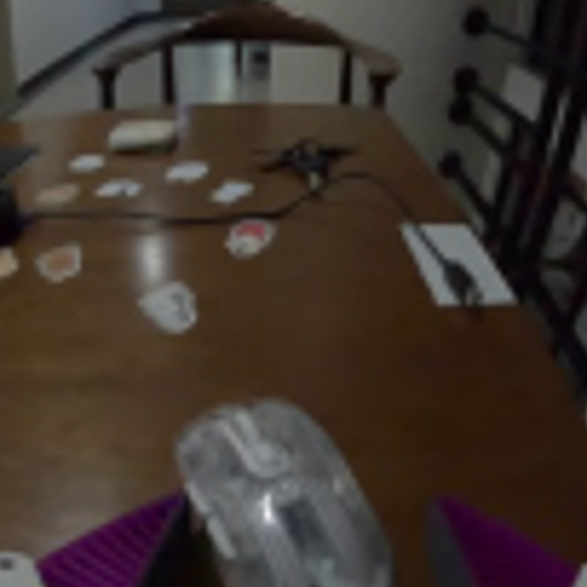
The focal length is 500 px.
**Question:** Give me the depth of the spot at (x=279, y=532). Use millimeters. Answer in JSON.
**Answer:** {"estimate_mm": 163}

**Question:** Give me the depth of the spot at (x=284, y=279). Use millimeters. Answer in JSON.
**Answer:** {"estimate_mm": 334}

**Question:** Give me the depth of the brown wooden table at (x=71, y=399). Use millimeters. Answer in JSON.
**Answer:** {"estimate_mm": 243}

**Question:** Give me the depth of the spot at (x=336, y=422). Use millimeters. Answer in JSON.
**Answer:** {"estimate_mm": 241}

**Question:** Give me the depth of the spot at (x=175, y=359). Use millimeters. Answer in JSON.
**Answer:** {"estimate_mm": 271}

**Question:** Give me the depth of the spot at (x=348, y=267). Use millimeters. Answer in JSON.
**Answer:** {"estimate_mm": 348}

